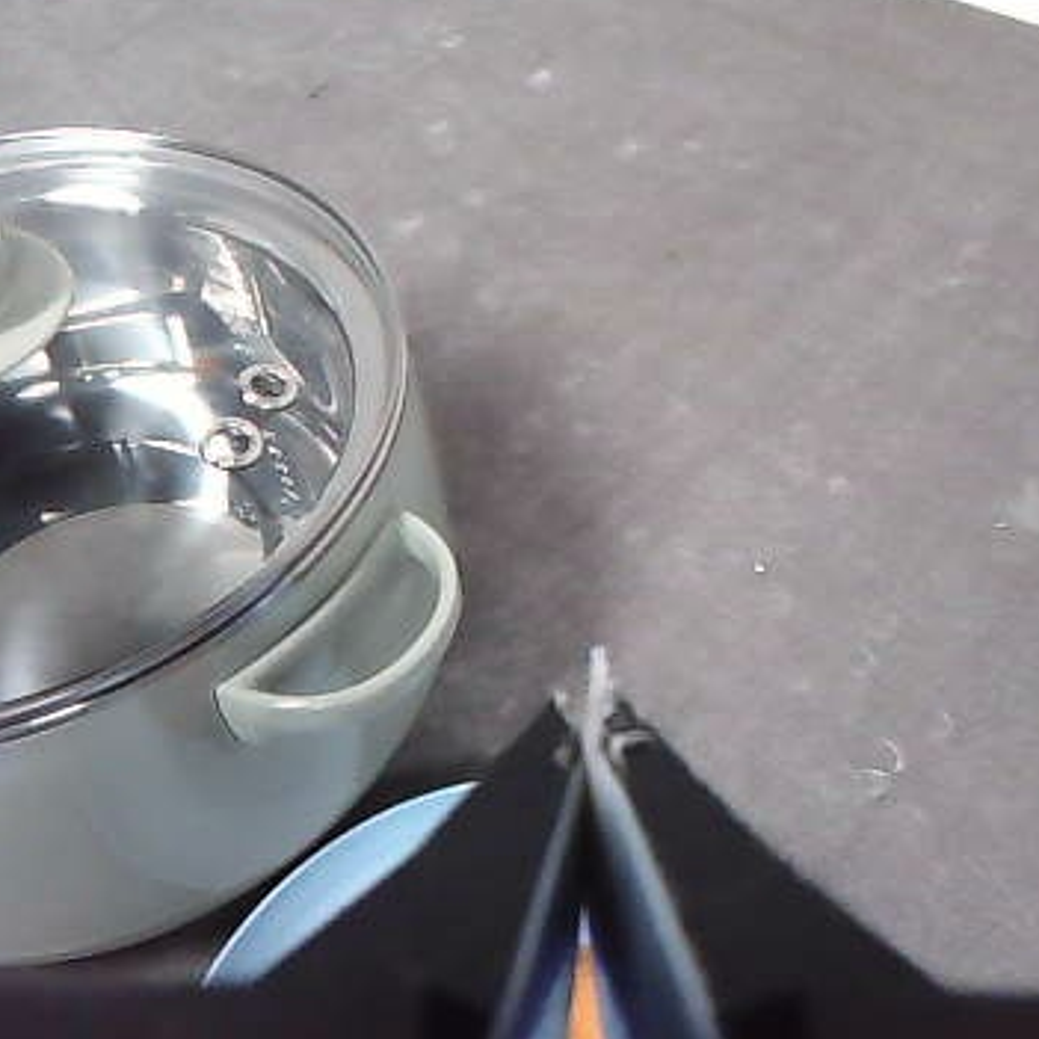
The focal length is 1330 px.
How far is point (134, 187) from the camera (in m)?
0.436
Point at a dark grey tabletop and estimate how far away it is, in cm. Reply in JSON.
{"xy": [954, 300], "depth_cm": 59.9}
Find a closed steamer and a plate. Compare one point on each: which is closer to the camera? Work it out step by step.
Closed steamer: at (63, 741), depth ≈ 30.8 cm
Plate: at (318, 886), depth ≈ 40.1 cm
Depths: 30.8 < 40.1
Answer: closed steamer
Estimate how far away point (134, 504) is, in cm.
50.2
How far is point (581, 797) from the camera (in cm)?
11.1
